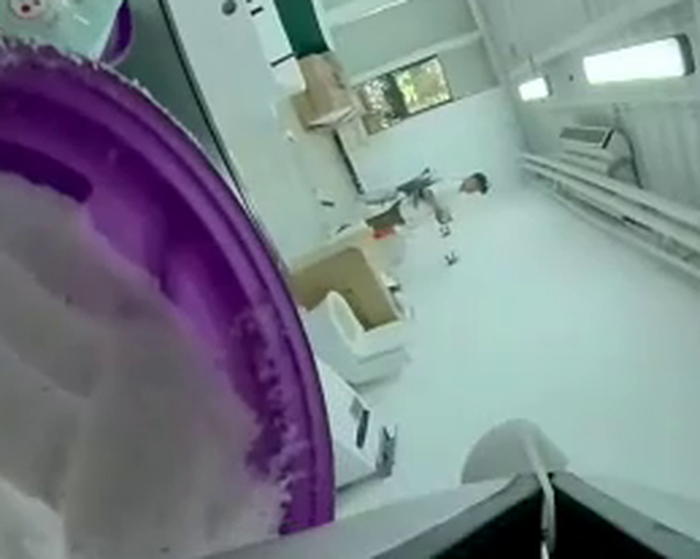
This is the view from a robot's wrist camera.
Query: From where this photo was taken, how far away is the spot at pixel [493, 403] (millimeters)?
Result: approx. 1978 mm
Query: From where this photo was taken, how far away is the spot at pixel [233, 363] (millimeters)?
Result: approx. 178 mm
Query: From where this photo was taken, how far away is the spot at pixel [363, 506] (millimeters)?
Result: approx. 1862 mm
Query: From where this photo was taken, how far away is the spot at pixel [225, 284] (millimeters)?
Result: approx. 177 mm
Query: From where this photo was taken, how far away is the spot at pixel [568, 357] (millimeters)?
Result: approx. 1930 mm
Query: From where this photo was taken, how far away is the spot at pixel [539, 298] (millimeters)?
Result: approx. 2600 mm
